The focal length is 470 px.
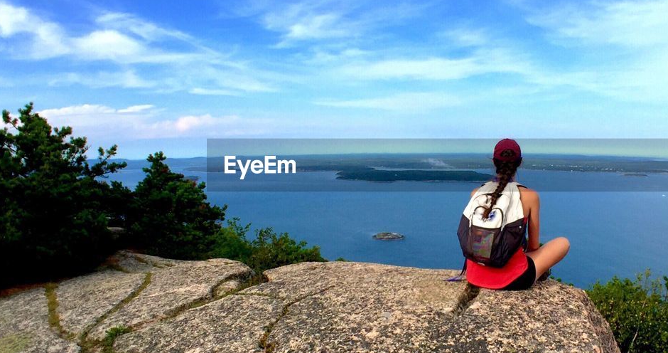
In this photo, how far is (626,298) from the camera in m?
16.2

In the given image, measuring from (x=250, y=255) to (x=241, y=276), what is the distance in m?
10.9

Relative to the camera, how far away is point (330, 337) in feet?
14.9

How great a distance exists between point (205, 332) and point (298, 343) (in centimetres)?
121

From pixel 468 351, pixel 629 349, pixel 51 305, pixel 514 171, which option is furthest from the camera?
pixel 629 349

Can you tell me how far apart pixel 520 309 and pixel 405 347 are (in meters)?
1.39

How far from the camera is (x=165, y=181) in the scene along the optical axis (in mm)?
16257

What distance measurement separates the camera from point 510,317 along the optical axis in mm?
4630

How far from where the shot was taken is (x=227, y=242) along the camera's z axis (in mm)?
23028

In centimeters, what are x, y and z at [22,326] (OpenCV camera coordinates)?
(-401, 193, 615)

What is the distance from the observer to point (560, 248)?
208 inches

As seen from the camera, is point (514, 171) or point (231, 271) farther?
point (231, 271)

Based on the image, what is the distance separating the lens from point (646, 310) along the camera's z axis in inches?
600

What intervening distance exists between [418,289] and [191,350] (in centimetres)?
259

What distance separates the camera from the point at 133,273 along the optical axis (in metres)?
8.42

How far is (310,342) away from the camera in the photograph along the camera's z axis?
450 centimetres

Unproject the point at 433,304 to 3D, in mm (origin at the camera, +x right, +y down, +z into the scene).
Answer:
(1086, 1383, 5074)

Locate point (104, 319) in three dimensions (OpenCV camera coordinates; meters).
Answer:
(-2.81, 1.76, 5.84)

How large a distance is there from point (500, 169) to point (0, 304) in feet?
24.7

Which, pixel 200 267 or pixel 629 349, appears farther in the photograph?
pixel 629 349

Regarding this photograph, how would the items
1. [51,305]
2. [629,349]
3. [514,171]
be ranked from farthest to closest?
[629,349], [51,305], [514,171]

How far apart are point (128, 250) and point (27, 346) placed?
6.38 metres
